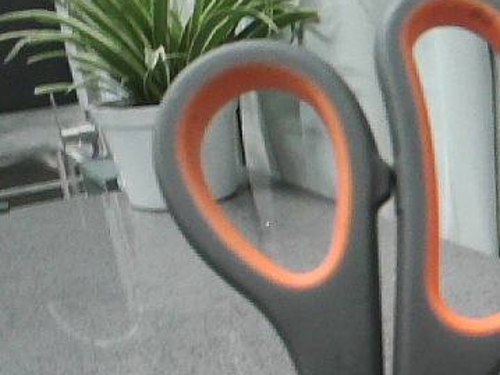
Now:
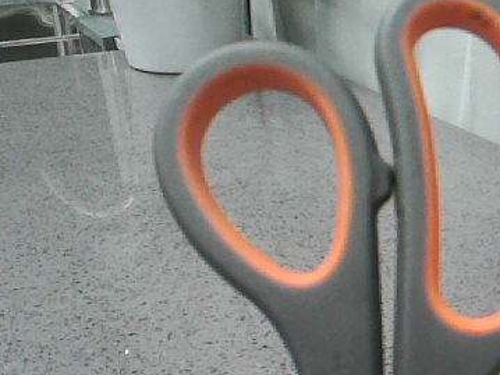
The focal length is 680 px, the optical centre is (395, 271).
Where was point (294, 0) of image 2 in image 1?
[284, 133]
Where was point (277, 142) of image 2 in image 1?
hidden
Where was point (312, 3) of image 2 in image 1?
[300, 133]
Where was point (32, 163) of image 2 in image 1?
[41, 309]
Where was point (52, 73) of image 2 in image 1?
[58, 218]
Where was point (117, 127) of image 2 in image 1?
[121, 266]
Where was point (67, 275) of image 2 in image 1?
out of view
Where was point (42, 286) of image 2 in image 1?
out of view
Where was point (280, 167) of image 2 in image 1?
hidden
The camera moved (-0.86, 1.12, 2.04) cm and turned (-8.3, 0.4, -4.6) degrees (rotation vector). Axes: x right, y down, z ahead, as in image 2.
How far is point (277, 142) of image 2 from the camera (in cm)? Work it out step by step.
In image 1: hidden, so can't triangulate
Depth by eye ≈ 61.6 cm
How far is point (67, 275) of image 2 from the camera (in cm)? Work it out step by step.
In image 1: out of view, so can't triangulate
Depth by eye ≈ 40.0 cm
